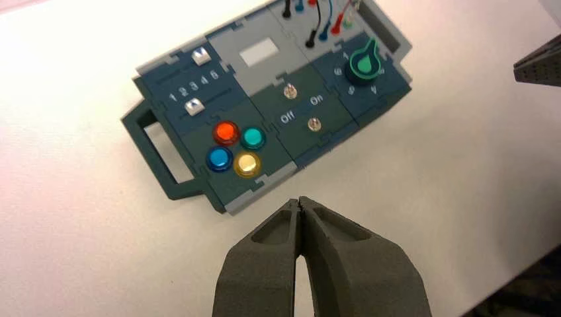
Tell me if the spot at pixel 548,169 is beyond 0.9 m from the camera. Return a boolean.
False
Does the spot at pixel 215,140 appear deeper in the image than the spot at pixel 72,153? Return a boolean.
False
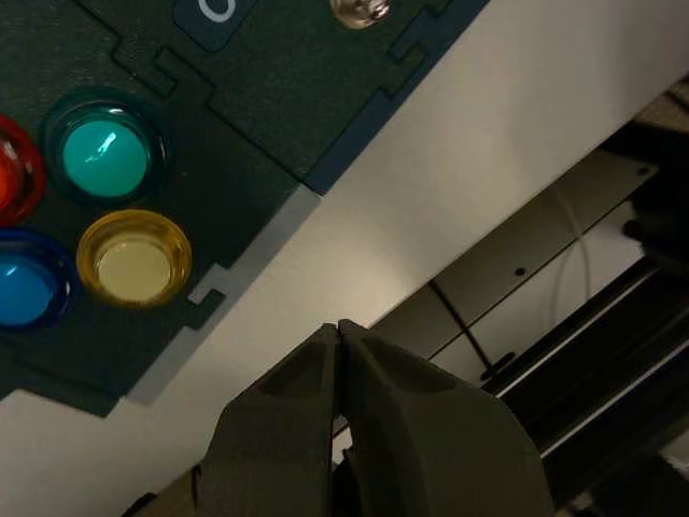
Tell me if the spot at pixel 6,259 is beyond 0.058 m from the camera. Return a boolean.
True
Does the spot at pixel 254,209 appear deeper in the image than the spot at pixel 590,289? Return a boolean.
False
